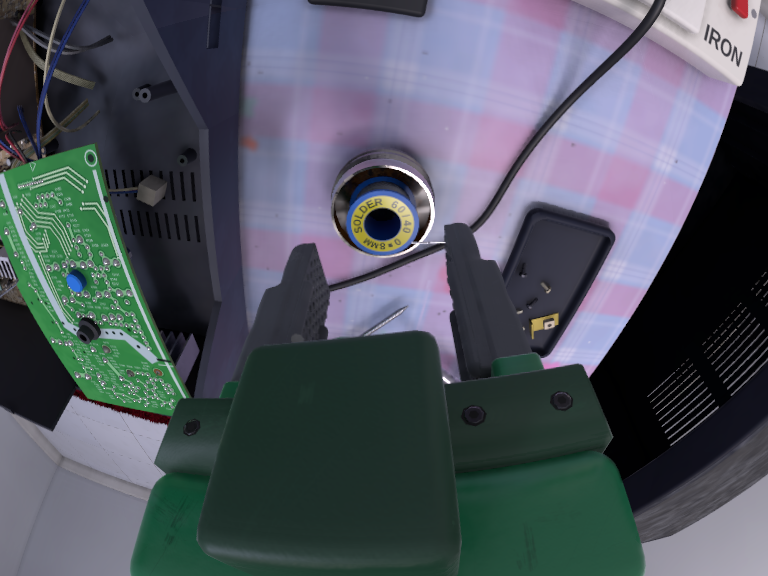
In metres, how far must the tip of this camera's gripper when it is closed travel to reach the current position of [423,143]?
0.084

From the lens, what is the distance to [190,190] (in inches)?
8.04

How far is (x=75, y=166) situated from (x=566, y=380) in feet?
0.598

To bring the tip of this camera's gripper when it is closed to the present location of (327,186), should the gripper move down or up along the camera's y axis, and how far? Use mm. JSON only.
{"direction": "up", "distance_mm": 49}

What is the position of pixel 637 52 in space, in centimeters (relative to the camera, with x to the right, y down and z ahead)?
(15.1, -14.0, 15.4)

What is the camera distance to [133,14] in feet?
0.442

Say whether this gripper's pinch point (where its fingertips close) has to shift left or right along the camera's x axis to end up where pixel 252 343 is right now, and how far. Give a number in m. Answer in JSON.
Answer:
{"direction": "left", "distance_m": 0.039}

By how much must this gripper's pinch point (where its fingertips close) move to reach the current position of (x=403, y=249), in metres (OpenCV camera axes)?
(0.010, -0.008, 0.033)

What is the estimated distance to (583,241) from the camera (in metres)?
0.231

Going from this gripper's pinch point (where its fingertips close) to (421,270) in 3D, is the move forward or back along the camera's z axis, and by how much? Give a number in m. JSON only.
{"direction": "forward", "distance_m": 0.093}

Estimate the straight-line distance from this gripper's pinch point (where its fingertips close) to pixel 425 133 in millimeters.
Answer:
87

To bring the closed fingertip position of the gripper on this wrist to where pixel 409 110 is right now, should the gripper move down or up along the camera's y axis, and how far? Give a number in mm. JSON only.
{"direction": "up", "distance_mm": 85}

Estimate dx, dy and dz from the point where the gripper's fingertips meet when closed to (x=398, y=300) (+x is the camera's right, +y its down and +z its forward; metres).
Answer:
(0.011, 0.021, 0.109)

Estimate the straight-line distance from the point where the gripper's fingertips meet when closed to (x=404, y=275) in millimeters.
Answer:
97

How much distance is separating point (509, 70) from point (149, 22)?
0.173 meters

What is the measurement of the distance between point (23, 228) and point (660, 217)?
401 mm

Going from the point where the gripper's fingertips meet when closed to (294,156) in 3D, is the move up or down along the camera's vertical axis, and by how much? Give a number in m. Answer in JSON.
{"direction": "up", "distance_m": 0.065}

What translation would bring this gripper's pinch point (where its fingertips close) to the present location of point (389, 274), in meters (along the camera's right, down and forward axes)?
(0.004, 0.002, 0.096)

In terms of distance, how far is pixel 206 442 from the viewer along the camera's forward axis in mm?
69

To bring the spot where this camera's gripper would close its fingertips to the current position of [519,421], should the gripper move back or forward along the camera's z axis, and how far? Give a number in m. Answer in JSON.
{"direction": "back", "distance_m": 0.095}
